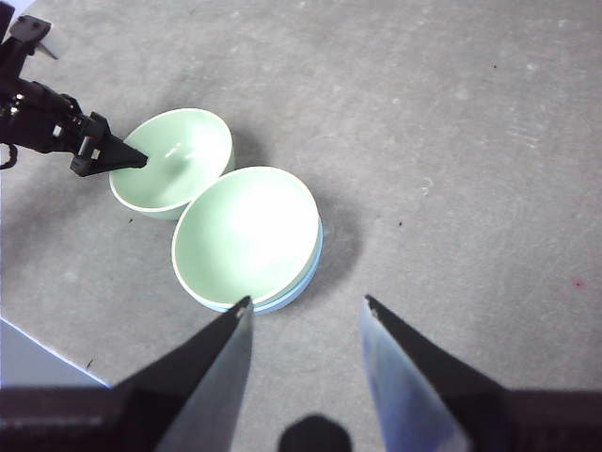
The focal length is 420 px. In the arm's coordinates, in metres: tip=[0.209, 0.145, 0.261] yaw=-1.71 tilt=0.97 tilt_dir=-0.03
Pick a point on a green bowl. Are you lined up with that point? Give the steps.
Green bowl: pixel (186, 141)
Where the gripper would land if lowered vertically: (349, 429)
Gap right in the image ≈ -0.178 m
Gap up in the image ≈ 0.306 m
Image right, in the arm's axes = (cos(yaw), sin(yaw)) = (cos(-1.71), sin(-1.71)) = (-0.139, -0.990)
Image up, in the arm's axes = (-sin(yaw), cos(yaw)) = (0.990, -0.139)
Move = gap right * image right + gap up * image up = -0.178 * (-0.139, -0.990) + 0.306 * (0.990, -0.139) = (0.328, 0.134) m
Goal = tip + move = (0.209, 0.145) + (0.328, 0.134) = (0.537, 0.279) m
Length of the move = sqrt(0.328^2 + 0.134^2) = 0.354 m
Lined up (within 0.02 m)? 0.354 >= 0.02, so no
